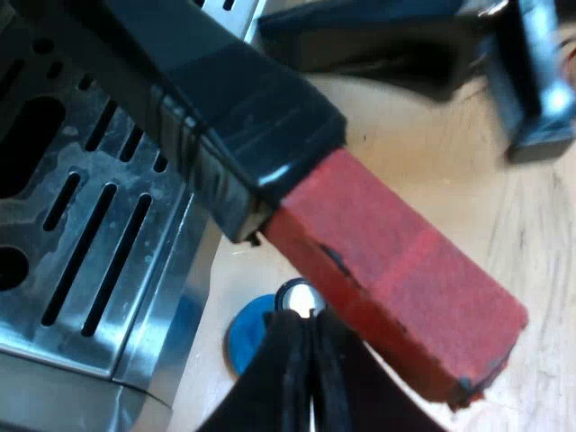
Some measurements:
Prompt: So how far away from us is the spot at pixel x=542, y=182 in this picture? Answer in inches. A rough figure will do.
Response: 14 in

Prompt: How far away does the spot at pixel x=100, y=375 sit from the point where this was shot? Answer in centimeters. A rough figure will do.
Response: 20 cm

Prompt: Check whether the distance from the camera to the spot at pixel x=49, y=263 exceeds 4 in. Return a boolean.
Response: True

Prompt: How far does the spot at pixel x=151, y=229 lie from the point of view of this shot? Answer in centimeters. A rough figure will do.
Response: 23 cm

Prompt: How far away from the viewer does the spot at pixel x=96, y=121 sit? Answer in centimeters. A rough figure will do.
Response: 25 cm

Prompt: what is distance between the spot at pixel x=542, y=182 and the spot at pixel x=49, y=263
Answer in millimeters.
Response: 305 mm

